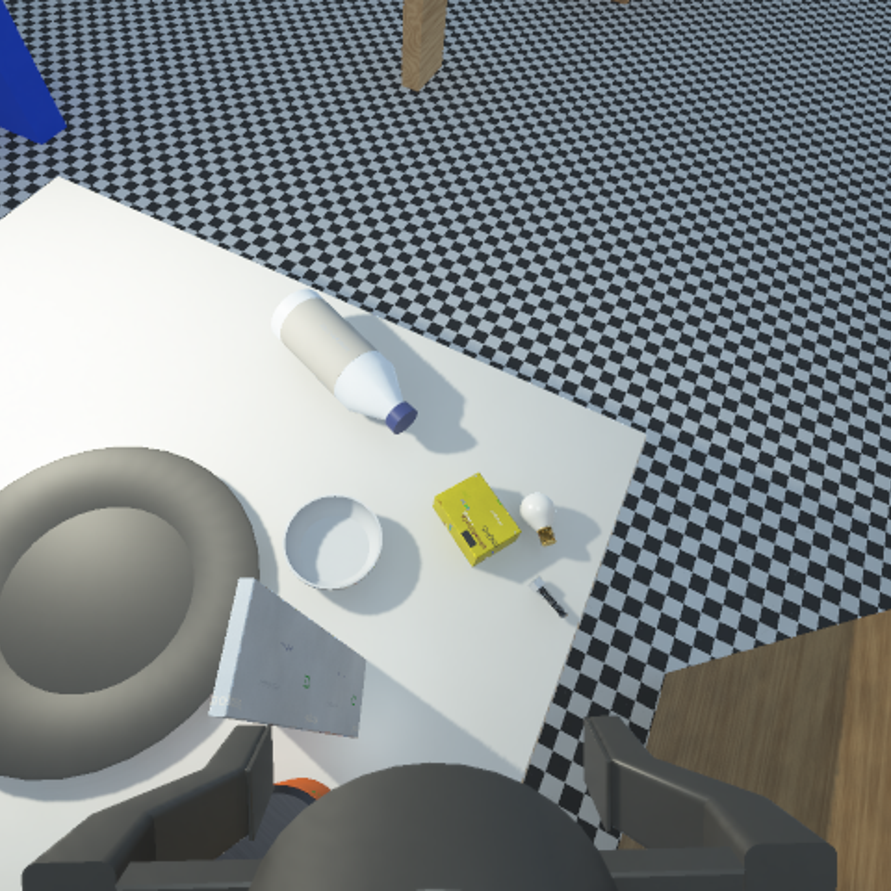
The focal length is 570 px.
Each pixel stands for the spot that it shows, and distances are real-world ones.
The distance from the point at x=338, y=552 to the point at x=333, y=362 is 175 millimetres.
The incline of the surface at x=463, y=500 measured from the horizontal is 0°.
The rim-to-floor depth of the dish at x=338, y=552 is 23 millimetres.
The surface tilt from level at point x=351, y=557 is 0°.
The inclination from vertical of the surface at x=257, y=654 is 11°.
